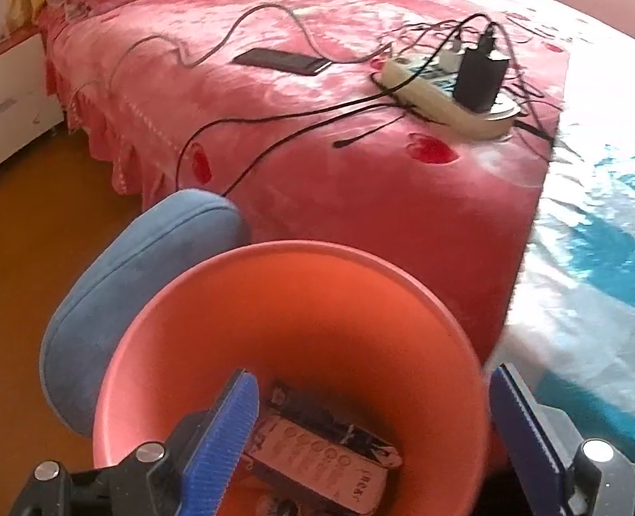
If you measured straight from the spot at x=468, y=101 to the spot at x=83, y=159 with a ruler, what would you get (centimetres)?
128.4
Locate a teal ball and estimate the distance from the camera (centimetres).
teal ball not visible
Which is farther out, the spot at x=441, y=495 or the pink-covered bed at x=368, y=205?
pink-covered bed at x=368, y=205
